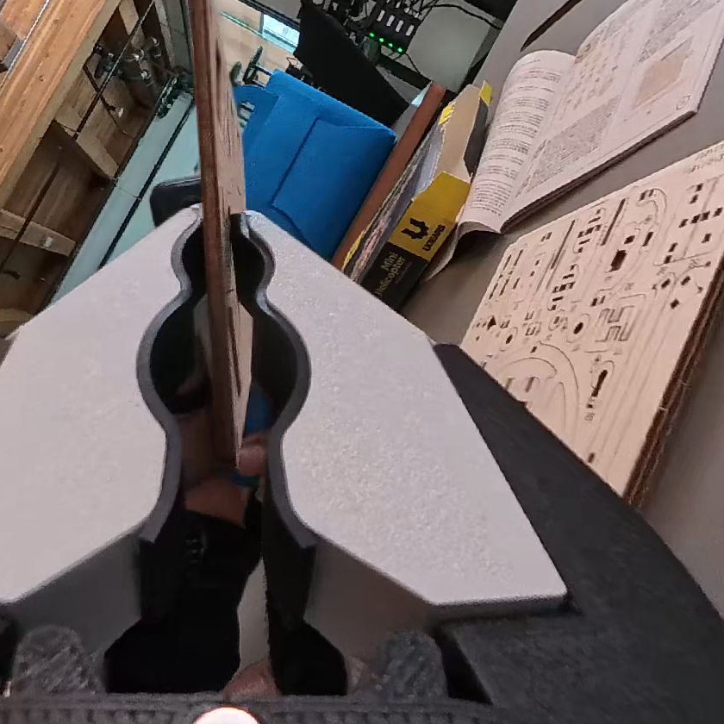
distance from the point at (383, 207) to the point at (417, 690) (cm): 59.1
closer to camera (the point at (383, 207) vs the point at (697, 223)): point at (697, 223)
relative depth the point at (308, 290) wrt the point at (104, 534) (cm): 3.9
